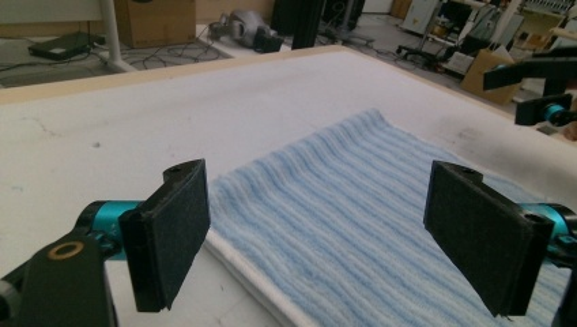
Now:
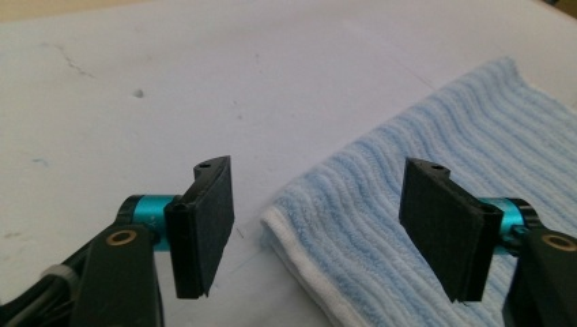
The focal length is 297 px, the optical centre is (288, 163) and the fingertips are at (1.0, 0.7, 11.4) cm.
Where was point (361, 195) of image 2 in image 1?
[252, 191]
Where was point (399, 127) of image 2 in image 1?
[284, 150]
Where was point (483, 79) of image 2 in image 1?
[354, 122]
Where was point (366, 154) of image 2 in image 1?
[257, 166]
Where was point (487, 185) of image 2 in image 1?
[355, 186]
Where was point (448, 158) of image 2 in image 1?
[323, 170]
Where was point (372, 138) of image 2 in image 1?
[262, 157]
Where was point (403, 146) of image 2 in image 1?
[286, 162]
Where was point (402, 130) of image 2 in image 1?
[286, 152]
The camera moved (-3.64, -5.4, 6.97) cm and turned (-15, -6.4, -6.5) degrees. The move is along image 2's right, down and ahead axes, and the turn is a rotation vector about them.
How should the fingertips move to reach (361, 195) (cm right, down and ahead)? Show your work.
Match in image 1: (252, 191)
Lens distortion: small
Corrected for the turn = (252, 191) rotated by (15, 6.4, 6.5) degrees = (287, 110)
Shift in y = 110 - 195 = -85 px
Pixels from centre = 110 - 163 = -53 px
Depth = (focal length * move down - pixels from centre * move ahead) / shift = (297 * (-5.4) - (-53) * 6.97) / (-85) = (-1603.8 - (-369.41)) / (-85) = -1234.39 / (-85) = 14.5 cm
Right of the camera = (x - centre x) * depth / focal length = (361 - 288) * 14.5 / 297 = 3.6 cm
Down from the camera = (y - centre y) * depth / focal length = (195 - 163) * 14.5 / 297 = 1.6 cm
From the fingertips = (right, down, depth) - fingertips = (3.6, 1.6, 14.5) - (1.0, 0.7, 11.4) = (2.6, 0.9, 3.1) cm
Between the fingers? no
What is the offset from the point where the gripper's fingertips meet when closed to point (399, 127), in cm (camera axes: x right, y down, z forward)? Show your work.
Match in image 1: (284, 150)
Lens distortion: small
Corrected for the turn = (284, 150) rotated by (15, 6.4, 6.5) degrees = (324, 71)
Shift in x = 324 - 399 = -75 px
Pixels from centre = 324 - 288 = 36 px
Depth = (focal length * move right - pixels from centre * move ahead) / shift = (297 * (-3.64) - 36 * 6.97) / (-75) = (-1081.08 - 250.92) / (-75) = -1332 / (-75) = 17.8 cm
Right of the camera = (x - centre x) * depth / focal length = (399 - 288) * 17.8 / 297 = 6.7 cm
Down from the camera = (y - centre y) * depth / focal length = (127 - 163) * 17.8 / 297 = -2.2 cm
From the fingertips = (right, down, depth) - fingertips = (6.7, -2.2, 17.8) - (1.0, 0.7, 11.4) = (5.7, -2.9, 6.4) cm
Between the fingers? no
